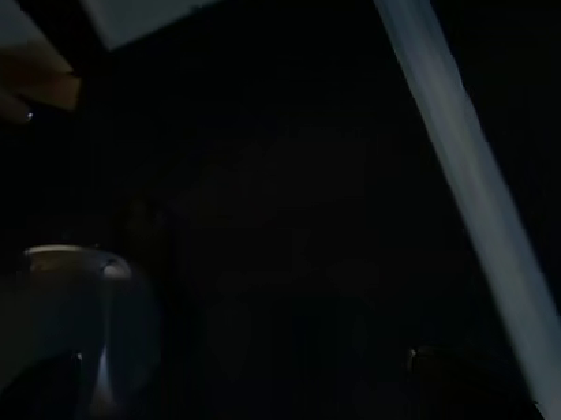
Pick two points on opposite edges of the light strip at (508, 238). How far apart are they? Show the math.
True span: about 6.2 cm
Opposite edges: (476, 251), (526, 232)
Span in the image = sqrt((526 - 476)^2 + (251 - 232)^2) = 53 px
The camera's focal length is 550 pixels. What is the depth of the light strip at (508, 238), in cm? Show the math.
Depth = focal length * true span / span in the image = 550 * 6.2 / 53 = 64.3 cm
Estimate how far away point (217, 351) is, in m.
0.666
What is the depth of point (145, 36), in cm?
64.5
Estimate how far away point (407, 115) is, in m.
0.647
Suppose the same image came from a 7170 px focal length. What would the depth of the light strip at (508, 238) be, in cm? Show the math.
Depth = focal length * true span / span in the image = 7170 * 6.2 / 53 = 838.8 cm
